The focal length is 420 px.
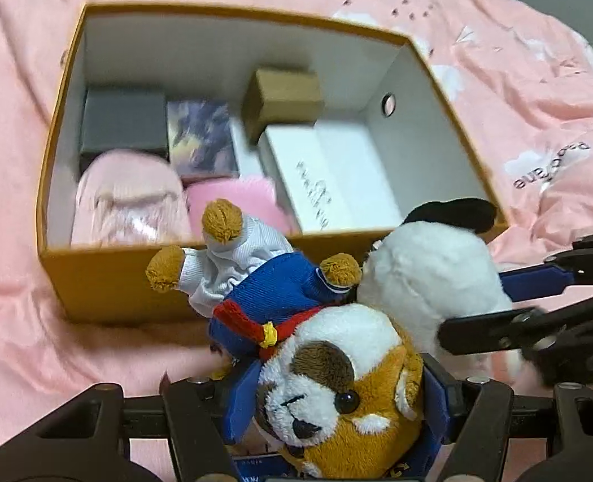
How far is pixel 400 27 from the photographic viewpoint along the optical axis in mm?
503

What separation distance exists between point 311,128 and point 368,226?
9.6 centimetres

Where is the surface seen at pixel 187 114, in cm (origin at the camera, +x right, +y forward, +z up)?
(-8.9, 32.3, 10.1)

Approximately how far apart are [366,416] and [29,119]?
321mm

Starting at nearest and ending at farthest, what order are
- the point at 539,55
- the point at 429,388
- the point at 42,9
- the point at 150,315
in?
the point at 429,388 < the point at 150,315 < the point at 42,9 < the point at 539,55

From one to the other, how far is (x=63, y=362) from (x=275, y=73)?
0.875 ft

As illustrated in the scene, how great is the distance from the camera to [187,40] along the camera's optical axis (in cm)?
29.1

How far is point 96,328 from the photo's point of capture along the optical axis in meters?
0.232

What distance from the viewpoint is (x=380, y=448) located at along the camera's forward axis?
4.26 inches

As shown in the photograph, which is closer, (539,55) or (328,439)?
(328,439)

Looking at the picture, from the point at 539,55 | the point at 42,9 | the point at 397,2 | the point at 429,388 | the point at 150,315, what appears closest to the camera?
the point at 429,388

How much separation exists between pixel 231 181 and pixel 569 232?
1.027 feet

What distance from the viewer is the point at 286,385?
0.116 m

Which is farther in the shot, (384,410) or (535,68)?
(535,68)

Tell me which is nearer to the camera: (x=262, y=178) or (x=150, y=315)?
(x=150, y=315)

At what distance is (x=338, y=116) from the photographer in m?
0.400

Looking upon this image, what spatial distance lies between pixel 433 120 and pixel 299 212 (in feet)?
0.433

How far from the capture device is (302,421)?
11.1 cm

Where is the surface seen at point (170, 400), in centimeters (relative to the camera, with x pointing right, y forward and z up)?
(-3.0, 9.0, -3.6)

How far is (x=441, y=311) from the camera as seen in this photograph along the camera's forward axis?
0.514ft

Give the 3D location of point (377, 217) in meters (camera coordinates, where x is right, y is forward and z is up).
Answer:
(0.069, 0.355, 0.020)

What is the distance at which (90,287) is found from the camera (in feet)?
0.629

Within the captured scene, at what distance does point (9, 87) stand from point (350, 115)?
0.325m
